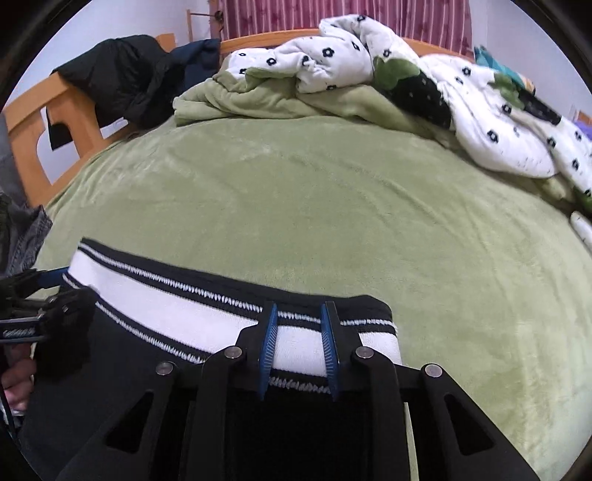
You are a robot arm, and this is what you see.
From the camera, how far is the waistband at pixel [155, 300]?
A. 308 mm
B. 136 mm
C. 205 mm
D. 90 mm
B.
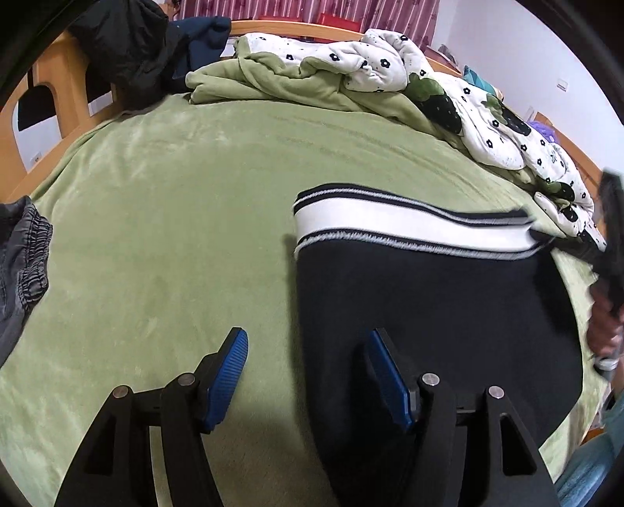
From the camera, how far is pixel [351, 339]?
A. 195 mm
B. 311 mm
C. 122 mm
C.
